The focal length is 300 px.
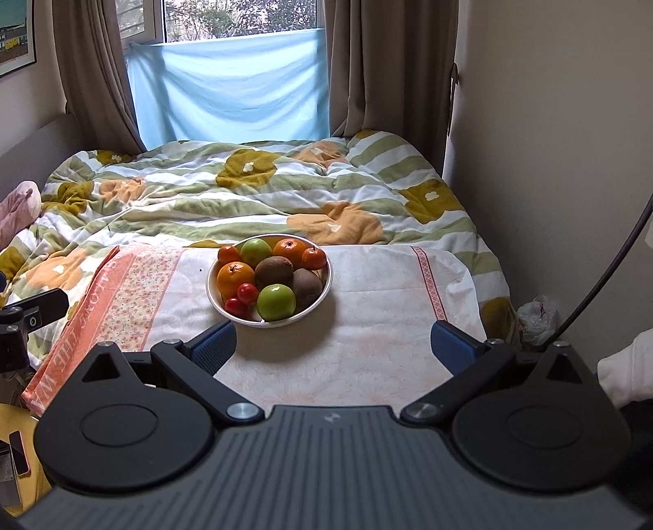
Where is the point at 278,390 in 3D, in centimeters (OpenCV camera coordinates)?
(-6.5, 17.7, 35.2)

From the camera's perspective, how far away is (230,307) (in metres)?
0.416

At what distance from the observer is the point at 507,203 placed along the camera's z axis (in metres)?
0.981

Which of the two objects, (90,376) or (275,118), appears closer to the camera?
(90,376)

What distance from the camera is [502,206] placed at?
101.6cm

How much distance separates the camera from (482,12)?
85.8 cm

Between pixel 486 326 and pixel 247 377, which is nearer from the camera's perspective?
pixel 247 377

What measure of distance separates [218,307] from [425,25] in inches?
56.25

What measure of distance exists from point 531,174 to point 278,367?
947mm

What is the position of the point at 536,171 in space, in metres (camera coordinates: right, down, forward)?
(0.666, -0.254, 0.793)

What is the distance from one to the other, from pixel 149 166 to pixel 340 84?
997mm

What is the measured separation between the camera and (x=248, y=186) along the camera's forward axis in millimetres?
1055

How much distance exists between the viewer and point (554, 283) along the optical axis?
0.738 m

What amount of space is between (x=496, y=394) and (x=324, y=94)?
1685 millimetres

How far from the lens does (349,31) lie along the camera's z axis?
1065 mm

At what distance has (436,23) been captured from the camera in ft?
3.530

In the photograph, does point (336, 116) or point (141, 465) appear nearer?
point (141, 465)

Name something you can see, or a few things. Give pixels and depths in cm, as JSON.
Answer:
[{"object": "cream bowl", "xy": [327, 283], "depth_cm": 45.6}, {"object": "white plastic bag", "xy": [537, 316], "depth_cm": 73.8}, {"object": "wall", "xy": [571, 163], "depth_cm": 62.5}, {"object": "rumpled green-striped duvet", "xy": [245, 192], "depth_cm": 104.4}]
